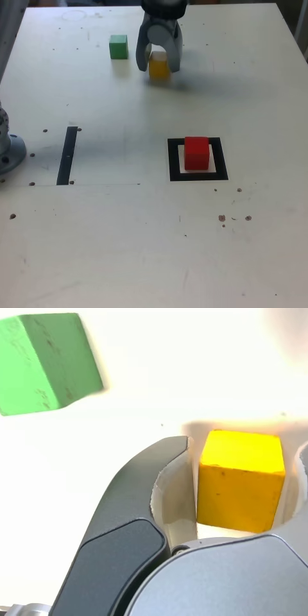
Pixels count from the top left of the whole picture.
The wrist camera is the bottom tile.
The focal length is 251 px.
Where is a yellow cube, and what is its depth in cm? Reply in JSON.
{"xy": [240, 480], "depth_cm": 11.1}
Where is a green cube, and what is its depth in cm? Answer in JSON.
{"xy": [41, 361], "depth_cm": 10.9}
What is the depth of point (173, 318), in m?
0.12
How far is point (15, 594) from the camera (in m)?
0.35
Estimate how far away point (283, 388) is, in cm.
13.0
